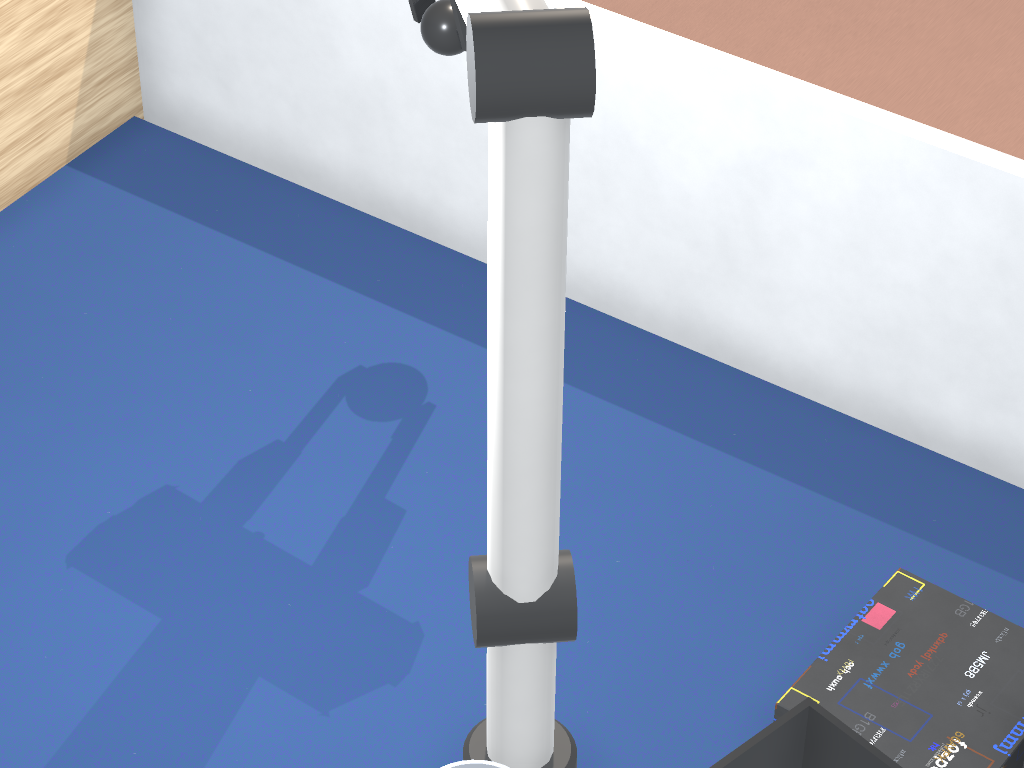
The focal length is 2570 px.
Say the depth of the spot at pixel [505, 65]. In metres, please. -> ~1.30 meters
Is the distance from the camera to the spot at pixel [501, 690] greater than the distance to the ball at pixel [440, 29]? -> No
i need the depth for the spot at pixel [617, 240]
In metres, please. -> ~2.05 meters
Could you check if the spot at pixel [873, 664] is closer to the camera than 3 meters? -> Yes
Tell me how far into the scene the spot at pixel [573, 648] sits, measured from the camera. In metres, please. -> ~1.79 meters
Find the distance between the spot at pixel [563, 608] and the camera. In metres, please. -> ~1.56 meters
